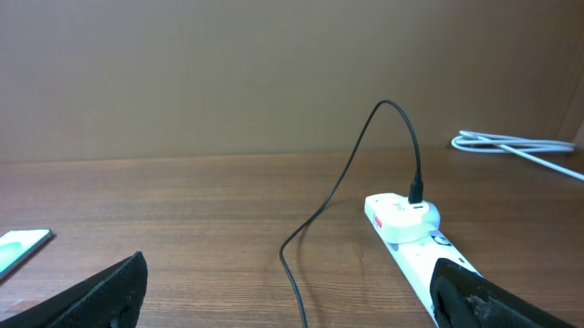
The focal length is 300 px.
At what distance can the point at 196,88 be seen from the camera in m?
0.580

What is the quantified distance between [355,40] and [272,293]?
17.33 inches

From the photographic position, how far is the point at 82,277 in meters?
0.343

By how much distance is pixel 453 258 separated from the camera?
11.95 inches

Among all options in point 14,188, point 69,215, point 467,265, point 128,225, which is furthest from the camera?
point 14,188

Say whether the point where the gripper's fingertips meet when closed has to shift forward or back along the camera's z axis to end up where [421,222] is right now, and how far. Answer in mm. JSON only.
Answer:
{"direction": "forward", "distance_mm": 221}

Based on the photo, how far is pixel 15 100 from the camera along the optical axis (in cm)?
60.6

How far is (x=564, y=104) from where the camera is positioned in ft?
1.849

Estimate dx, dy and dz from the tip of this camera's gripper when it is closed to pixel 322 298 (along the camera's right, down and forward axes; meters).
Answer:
(0.034, 0.102, 0.204)

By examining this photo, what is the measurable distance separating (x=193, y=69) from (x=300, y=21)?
0.718ft

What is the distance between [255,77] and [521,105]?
518 mm

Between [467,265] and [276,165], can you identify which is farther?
[276,165]

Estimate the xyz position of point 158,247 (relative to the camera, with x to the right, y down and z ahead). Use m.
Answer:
(-0.171, 0.110, 0.384)

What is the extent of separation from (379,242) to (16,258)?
17.90 inches

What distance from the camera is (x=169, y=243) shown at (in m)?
0.389

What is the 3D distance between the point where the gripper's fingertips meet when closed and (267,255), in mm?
275

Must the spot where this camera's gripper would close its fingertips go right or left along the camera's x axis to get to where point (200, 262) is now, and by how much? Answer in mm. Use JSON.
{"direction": "left", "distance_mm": 106}

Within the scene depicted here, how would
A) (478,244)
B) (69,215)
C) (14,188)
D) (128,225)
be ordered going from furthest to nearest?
(14,188), (69,215), (128,225), (478,244)

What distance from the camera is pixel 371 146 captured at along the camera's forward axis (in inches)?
24.40

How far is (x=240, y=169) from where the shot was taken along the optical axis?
1.884 feet

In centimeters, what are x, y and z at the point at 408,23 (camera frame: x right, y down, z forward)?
(20.7, -24.4, 51.1)

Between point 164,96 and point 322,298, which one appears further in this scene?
point 164,96

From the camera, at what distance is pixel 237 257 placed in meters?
0.358

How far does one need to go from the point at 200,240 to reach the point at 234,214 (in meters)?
0.065

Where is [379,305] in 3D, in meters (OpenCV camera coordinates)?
(0.088, 0.139, 0.287)

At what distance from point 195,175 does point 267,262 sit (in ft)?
0.917

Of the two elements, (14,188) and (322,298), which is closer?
(322,298)
